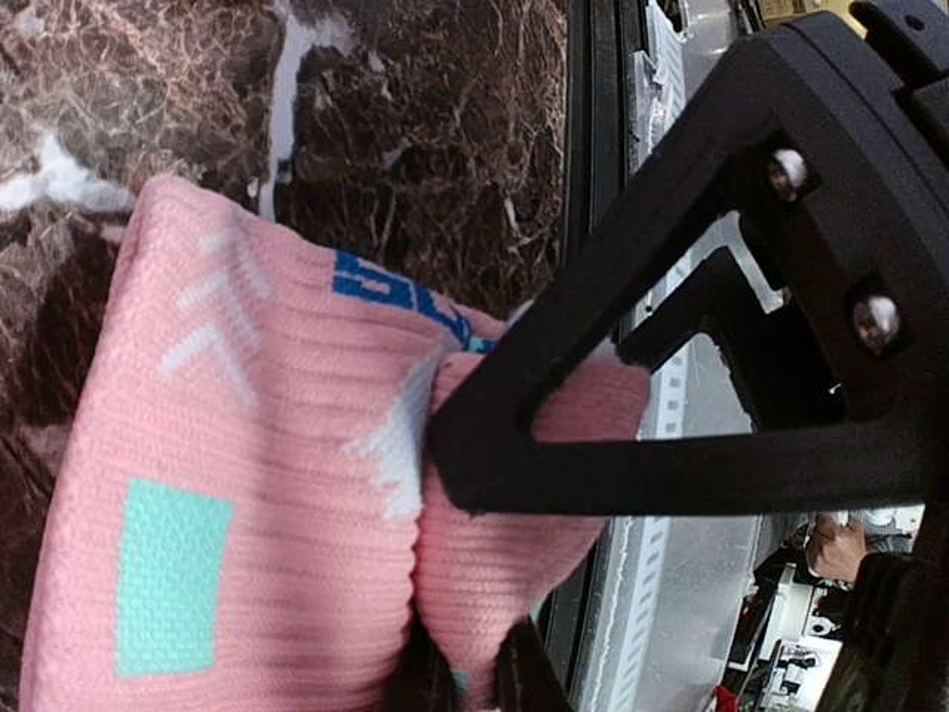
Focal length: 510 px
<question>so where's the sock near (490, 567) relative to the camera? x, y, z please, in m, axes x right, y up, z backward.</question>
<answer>(0.004, -0.032, -0.073)</answer>
